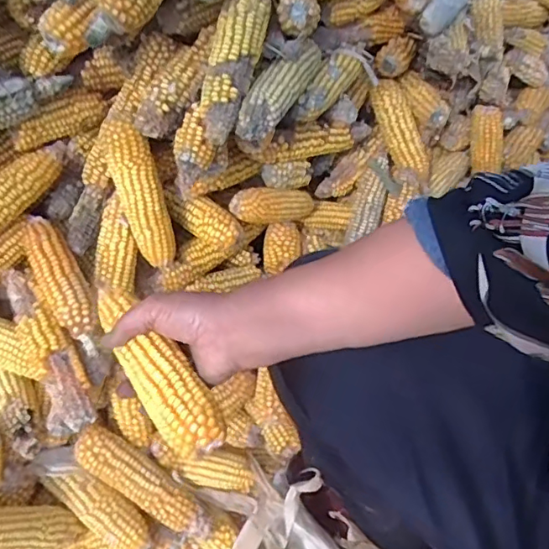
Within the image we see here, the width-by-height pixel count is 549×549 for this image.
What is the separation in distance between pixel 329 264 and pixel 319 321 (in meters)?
0.042

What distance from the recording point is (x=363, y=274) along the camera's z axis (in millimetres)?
369

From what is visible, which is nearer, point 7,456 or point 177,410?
point 177,410

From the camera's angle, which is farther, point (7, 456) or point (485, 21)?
point (485, 21)

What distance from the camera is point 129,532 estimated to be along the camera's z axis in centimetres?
62.4

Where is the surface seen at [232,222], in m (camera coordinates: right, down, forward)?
(-0.052, -0.065, 0.661)

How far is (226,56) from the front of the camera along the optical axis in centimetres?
51.5

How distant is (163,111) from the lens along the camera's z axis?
0.535 meters

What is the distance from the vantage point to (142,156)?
56.2cm

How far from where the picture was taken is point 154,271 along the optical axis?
634 millimetres

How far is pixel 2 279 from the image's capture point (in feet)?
1.943

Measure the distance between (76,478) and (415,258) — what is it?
19.63 inches

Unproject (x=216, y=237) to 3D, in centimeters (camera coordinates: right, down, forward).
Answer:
(-7.1, -4.4, 64.7)

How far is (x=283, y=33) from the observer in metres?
0.579

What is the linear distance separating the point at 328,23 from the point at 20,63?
380 millimetres

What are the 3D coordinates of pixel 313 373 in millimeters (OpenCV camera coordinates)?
(33, 83, 462)

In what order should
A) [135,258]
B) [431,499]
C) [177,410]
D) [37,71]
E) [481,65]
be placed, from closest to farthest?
[177,410]
[431,499]
[37,71]
[135,258]
[481,65]

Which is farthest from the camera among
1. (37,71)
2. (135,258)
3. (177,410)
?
(135,258)

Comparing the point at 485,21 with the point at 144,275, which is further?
the point at 485,21

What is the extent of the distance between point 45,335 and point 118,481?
199 millimetres

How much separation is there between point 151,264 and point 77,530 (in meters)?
0.326

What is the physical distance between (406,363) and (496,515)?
0.136 metres

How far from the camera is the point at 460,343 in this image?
1.307 ft
